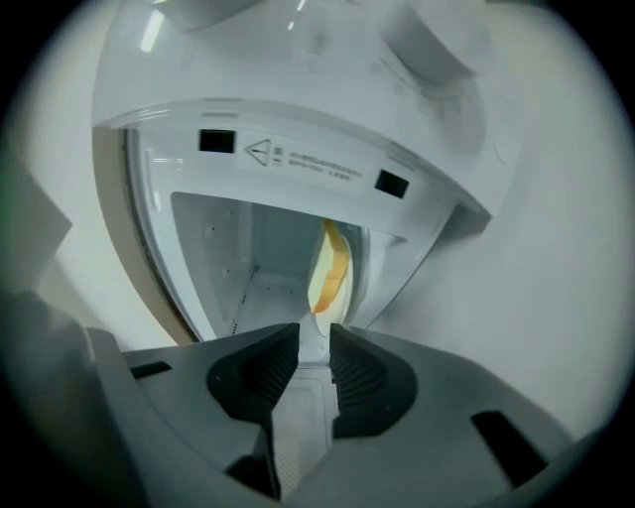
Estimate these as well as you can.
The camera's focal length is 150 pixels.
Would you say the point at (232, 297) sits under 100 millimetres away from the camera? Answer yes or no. No.
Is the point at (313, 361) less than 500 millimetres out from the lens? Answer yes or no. Yes.
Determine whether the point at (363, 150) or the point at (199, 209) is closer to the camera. The point at (363, 150).
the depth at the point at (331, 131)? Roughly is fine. Around 65 millimetres.
